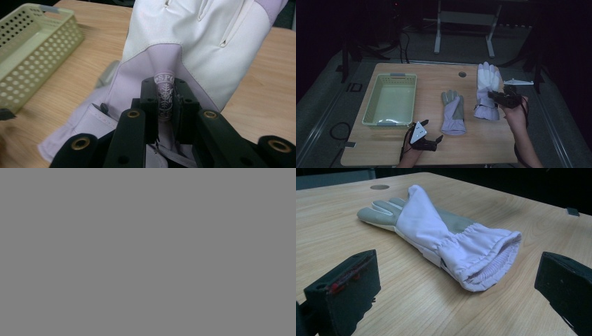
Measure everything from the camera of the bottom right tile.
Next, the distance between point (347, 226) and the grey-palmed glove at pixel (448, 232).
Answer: about 17.2 centimeters
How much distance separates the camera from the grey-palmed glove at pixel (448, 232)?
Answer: about 18.9 centimeters
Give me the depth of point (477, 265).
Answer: about 14.6 centimeters
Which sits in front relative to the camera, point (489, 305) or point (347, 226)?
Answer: point (489, 305)
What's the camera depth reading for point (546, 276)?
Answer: about 8.4 centimeters
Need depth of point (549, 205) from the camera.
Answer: about 38.8 centimeters
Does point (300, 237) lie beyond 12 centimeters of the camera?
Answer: yes
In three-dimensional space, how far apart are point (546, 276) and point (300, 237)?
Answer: about 28.9 centimeters
